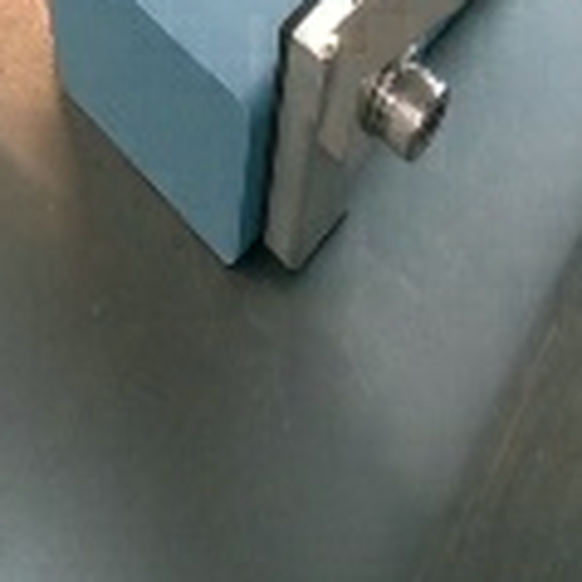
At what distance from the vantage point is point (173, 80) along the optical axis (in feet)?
0.41

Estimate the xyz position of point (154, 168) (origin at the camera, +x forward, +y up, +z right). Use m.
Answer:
(0.140, 0.017, -0.026)

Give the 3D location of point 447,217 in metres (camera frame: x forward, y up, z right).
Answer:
(0.150, 0.010, 0.029)

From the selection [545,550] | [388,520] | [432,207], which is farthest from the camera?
[432,207]

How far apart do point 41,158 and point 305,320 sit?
0.182 ft

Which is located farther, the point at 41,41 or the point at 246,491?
the point at 41,41

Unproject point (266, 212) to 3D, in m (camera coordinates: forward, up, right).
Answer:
(0.136, 0.010, -0.005)

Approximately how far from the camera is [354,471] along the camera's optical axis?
0.13 m

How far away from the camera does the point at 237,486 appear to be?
0.12 metres

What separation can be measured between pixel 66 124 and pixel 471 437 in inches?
3.38

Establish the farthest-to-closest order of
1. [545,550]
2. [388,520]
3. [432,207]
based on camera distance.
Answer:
[432,207]
[388,520]
[545,550]

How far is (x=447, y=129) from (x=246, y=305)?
52mm

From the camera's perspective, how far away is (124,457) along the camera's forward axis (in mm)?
120

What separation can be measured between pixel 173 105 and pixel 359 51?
3.4 cm

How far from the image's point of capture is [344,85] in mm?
113

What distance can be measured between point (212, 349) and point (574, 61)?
0.310 feet

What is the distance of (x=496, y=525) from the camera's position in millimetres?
110

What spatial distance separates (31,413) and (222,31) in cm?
5.6

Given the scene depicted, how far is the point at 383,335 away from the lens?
137 mm

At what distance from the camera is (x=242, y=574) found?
0.380 ft

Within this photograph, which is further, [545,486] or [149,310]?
[149,310]

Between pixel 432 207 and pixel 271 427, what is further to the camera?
pixel 432 207

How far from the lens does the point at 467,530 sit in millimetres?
112
